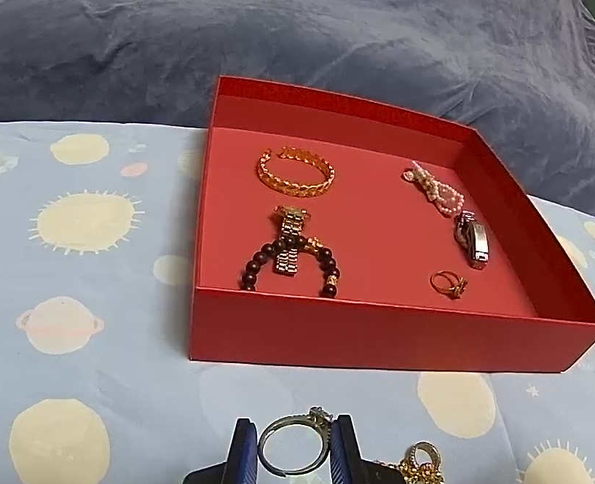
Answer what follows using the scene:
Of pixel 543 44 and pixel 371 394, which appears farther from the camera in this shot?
pixel 543 44

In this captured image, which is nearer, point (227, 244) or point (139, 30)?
point (227, 244)

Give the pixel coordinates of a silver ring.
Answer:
(293,447)

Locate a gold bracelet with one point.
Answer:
[296,172]

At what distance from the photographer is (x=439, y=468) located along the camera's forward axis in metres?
0.187

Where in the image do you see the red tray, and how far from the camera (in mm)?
[389,336], 205 mm

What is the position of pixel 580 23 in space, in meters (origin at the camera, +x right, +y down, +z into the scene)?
(0.971, -0.819, 1.228)

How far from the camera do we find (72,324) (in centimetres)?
19.9

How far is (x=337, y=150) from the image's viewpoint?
394 millimetres

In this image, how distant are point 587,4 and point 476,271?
1.671 metres

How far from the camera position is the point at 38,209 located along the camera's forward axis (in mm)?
255

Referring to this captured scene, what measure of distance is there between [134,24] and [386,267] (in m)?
0.674

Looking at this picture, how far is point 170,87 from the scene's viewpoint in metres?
0.754

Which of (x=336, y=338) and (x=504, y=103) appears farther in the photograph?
(x=504, y=103)

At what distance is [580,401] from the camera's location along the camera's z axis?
24.2 cm

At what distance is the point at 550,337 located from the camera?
22.3cm

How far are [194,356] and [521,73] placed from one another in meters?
1.087

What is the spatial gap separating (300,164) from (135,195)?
13.5 centimetres

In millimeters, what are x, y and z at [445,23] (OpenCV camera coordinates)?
(379, -588, 1049)

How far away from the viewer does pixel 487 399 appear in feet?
0.744
